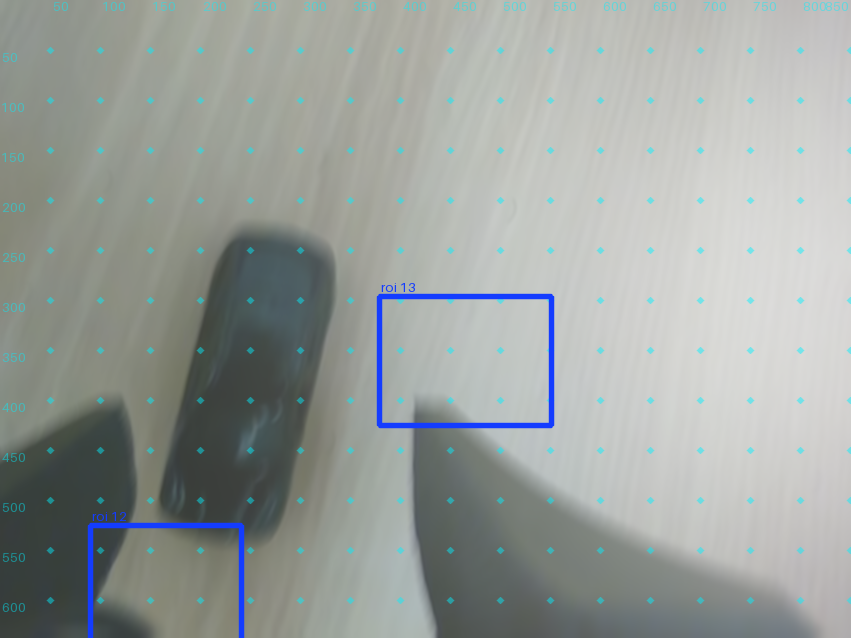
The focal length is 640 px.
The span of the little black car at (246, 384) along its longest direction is 0.066 meters.
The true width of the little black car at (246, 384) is 0.026 meters.
